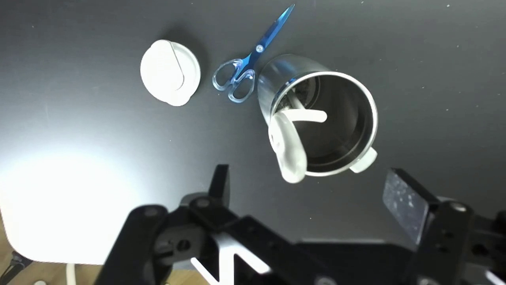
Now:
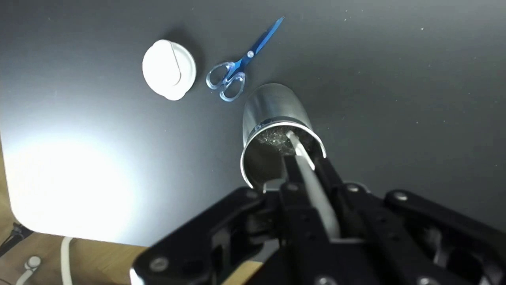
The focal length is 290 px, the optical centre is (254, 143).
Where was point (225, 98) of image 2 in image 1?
[234, 100]
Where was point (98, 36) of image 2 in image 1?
[89, 41]
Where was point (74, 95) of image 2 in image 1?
[68, 109]
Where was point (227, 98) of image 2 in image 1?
[236, 99]
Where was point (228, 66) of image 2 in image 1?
[236, 64]
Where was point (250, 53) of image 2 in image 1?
[259, 47]
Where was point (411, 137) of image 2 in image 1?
[441, 127]
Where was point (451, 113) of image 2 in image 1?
[483, 96]
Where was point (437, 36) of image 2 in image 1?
[464, 13]
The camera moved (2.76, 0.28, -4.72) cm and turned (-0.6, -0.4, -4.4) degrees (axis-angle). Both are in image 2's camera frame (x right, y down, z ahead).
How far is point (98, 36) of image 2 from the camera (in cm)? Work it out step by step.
Same point in image 1: (89, 41)
Lens distortion: small
Corrected for the turn = (89, 41) rotated by (0.6, 0.4, 4.4) degrees = (99, 26)
Disparity in y = 26 - 36 = -10 px
Pixels from centre = 26 - 143 = -117 px
Depth = (focal length * move down - pixels from centre * move ahead) / disparity = (290 * 0.28 - (-117) * (-4.72)) / (-10) = (81.2 - 552.24) / (-10) = -471.04 / (-10) = 47.1 cm
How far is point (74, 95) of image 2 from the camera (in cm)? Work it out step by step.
Same point in image 1: (68, 109)
Lens distortion: small
Corrected for the turn = (68, 109) rotated by (0.6, 0.4, 4.4) degrees = (74, 92)
Disparity in y = 92 - 95 = -3 px, too small to triangulate
Estimated depth ≈ 50.7 cm
